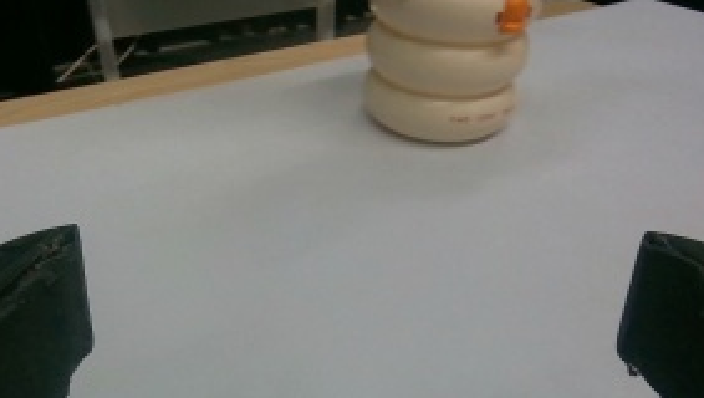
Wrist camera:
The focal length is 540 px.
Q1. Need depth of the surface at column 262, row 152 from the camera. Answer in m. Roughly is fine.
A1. 0.34

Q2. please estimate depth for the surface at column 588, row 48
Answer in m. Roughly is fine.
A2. 0.52

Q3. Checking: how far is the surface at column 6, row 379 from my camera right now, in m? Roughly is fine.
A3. 0.06

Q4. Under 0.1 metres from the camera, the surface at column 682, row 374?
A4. yes

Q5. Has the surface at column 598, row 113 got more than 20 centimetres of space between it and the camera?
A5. yes

